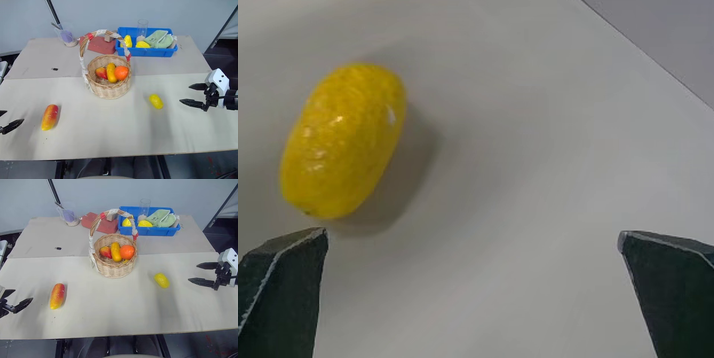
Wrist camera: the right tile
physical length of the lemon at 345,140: 7 cm
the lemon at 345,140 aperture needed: 4 cm
